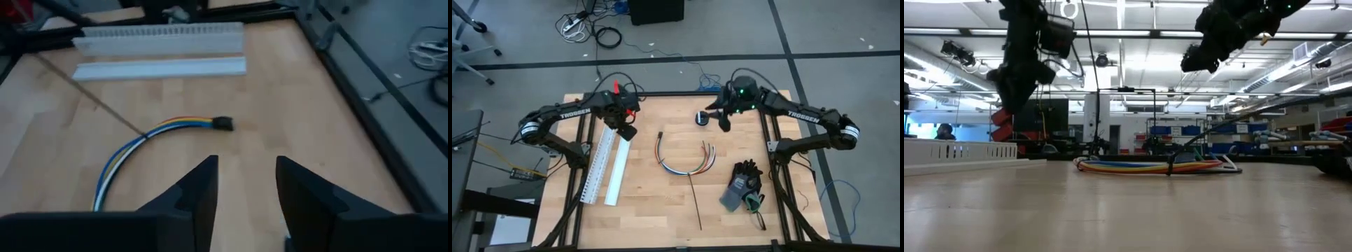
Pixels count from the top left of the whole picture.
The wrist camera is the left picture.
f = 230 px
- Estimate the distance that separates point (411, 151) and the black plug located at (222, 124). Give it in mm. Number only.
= 1363
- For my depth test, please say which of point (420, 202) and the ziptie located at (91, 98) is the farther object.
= ziptie located at (91, 98)
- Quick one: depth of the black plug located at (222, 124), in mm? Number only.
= 394
